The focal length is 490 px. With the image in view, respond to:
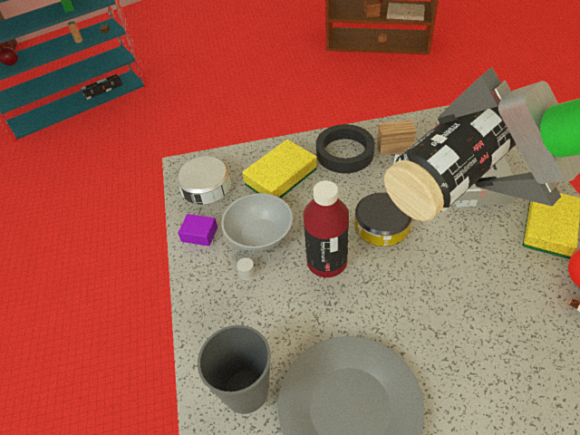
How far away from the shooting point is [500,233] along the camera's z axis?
724 millimetres

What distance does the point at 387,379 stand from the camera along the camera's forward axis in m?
0.586

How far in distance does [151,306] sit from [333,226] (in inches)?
43.50

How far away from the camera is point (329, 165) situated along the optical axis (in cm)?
82.7

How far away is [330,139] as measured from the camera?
87.4cm

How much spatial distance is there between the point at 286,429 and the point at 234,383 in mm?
89

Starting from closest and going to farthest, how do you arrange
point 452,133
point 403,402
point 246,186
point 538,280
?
point 452,133 < point 403,402 < point 538,280 < point 246,186

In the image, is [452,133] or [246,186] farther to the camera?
[246,186]

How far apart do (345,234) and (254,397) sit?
232 mm

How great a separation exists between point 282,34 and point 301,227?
2.080 m

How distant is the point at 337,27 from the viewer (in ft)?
8.456

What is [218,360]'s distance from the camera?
1.876 ft

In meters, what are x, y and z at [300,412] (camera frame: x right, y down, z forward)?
(0.012, 0.226, 0.567)

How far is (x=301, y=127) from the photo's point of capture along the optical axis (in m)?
2.089

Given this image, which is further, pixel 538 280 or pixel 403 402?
pixel 538 280

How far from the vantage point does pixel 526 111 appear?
36.4 cm

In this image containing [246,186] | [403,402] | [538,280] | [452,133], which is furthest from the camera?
[246,186]

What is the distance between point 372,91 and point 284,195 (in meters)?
1.564

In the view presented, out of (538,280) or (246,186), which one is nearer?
(538,280)

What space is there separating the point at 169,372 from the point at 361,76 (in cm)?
157.5

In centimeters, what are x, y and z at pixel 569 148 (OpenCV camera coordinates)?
(20.4, -5.1, 34.8)

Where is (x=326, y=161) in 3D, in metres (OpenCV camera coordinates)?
(0.062, -0.094, 0.826)

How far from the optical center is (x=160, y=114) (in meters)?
2.209
